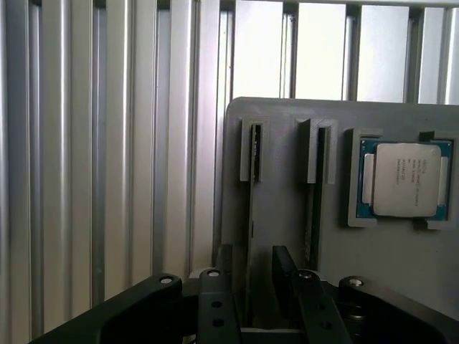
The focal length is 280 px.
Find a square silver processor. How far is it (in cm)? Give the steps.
Pixel: (407, 168)
Edge pixels: (404, 216), (409, 143)
Size in the image = sqrt((409 - 404)^2 + (216 - 143)^2) = 73 px
Physical size: about 4.2 cm
Depth = focal length * physical size / size in the image = 280 * 4.2 / 73 = 16.1 cm
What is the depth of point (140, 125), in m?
0.182
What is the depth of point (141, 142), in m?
0.183
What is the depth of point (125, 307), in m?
0.084
